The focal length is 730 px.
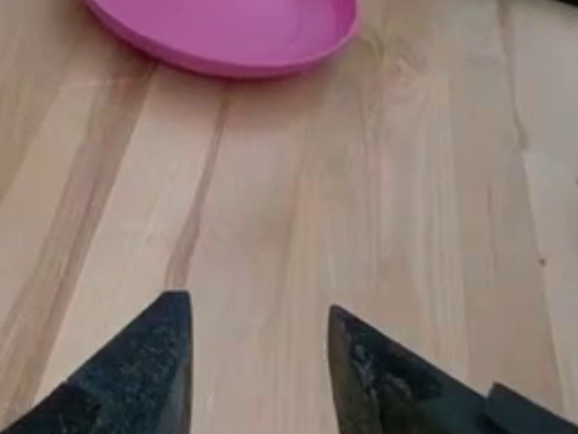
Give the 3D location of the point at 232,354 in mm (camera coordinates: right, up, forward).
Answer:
(-25, -59, 318)

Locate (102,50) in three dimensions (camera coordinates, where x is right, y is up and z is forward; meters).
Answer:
(-0.108, 0.097, 0.411)

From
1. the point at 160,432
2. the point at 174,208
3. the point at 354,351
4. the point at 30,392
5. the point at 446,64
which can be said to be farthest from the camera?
the point at 446,64

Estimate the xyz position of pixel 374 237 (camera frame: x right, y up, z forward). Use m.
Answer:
(0.042, -0.010, 0.390)

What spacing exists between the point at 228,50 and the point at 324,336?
0.19 meters

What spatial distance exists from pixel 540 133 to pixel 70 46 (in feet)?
0.99

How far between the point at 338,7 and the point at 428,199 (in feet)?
0.48

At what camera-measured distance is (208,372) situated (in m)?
0.31

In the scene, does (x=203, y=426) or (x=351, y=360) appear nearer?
(x=351, y=360)

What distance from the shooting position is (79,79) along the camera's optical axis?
0.39m

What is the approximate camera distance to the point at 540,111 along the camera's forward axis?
1.681 ft

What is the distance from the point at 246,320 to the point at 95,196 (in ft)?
0.31

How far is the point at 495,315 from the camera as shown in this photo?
0.38 meters

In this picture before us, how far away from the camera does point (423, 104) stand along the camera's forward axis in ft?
1.56

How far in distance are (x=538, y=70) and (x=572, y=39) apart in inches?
2.63

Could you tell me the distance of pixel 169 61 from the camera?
1.344 feet

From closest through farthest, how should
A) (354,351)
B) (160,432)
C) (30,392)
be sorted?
1. (160,432)
2. (354,351)
3. (30,392)

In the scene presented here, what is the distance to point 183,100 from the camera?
1.336 ft

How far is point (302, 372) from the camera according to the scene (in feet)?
1.06

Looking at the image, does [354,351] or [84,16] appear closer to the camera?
[354,351]

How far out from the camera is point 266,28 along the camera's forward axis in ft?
1.53

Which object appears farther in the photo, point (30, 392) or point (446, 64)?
point (446, 64)

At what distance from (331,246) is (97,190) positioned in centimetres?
12.0
